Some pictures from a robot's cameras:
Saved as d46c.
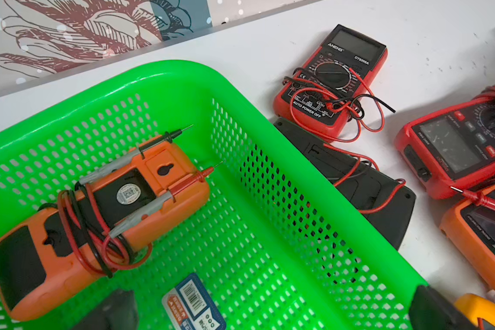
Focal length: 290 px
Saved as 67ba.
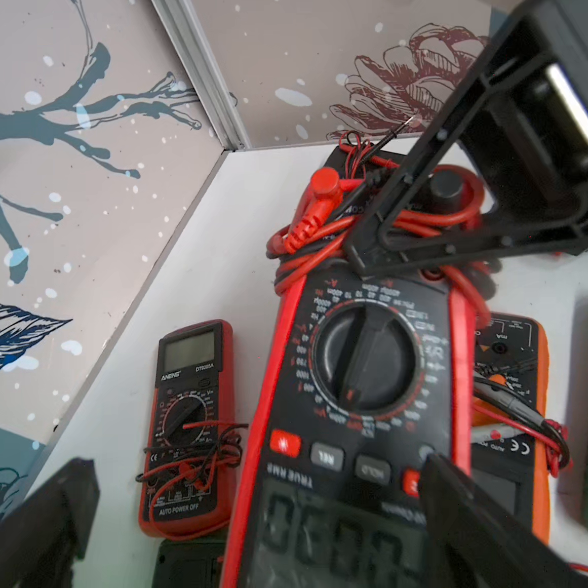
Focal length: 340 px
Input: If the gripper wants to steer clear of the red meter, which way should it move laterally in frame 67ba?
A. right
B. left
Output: A.
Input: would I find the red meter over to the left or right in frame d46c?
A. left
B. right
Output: B.
